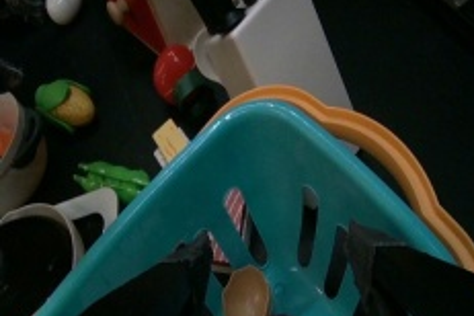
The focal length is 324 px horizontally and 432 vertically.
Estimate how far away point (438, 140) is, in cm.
30.5
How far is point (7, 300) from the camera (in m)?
0.276
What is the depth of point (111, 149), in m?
0.382
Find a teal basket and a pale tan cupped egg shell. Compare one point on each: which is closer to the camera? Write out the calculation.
Teal basket: pixel (347, 169), depth: about 18.7 cm
Pale tan cupped egg shell: pixel (247, 298), depth: about 27.3 cm
Depths: 18.7 < 27.3
Answer: teal basket
